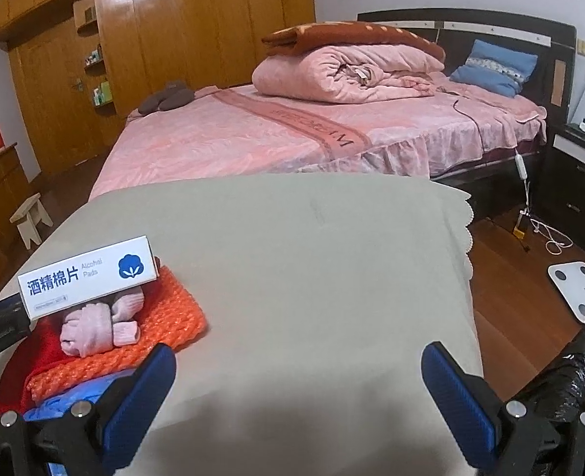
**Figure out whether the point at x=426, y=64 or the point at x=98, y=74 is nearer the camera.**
point at x=426, y=64

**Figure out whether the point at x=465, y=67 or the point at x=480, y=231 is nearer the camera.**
point at x=480, y=231

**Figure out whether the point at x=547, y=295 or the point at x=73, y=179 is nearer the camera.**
point at x=547, y=295

